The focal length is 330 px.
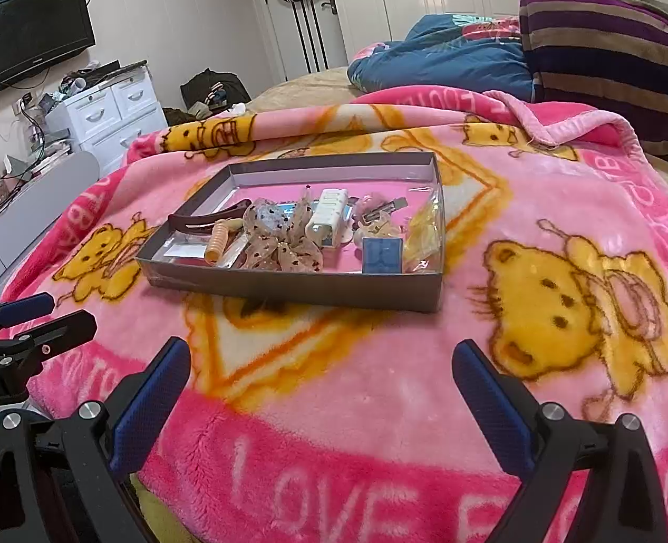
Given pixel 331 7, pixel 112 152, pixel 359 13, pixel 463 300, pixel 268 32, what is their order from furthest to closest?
pixel 268 32, pixel 331 7, pixel 359 13, pixel 112 152, pixel 463 300

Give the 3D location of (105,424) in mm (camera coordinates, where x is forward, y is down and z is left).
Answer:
(62, 41, 59)

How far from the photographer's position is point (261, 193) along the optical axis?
0.438 meters

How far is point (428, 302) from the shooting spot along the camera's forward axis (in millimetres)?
234

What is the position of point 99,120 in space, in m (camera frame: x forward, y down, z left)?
(1.060, -0.667, 1.057)

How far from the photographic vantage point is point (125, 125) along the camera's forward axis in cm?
120.8

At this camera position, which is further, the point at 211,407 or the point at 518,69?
the point at 518,69

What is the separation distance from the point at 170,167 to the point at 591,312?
65.9 cm

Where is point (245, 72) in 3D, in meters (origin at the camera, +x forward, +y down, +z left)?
(2.574, -1.884, 0.827)

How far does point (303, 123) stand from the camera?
0.537m

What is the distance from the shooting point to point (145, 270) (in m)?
0.304

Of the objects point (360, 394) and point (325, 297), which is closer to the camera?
point (360, 394)

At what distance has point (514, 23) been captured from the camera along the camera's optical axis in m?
0.476

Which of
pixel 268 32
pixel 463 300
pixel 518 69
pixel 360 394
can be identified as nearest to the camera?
pixel 360 394

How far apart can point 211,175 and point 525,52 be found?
690mm

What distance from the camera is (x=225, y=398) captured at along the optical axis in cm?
21.1

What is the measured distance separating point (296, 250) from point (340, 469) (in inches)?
7.45

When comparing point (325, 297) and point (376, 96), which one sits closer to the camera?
point (325, 297)

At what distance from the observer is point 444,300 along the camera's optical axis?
9.87 inches

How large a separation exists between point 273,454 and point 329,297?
0.416ft

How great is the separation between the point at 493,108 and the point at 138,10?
7.363 ft

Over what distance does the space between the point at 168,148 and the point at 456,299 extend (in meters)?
0.600

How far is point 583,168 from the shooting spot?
13.58 inches
